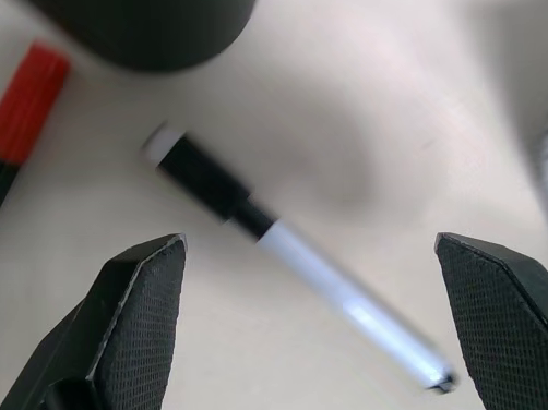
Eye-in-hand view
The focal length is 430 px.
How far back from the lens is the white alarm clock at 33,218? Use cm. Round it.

I'd need a view that shows the white alarm clock, and this one doesn't.

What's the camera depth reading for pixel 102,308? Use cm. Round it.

Roughly 7 centimeters from the viewpoint.

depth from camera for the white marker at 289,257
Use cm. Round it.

Roughly 13 centimeters.

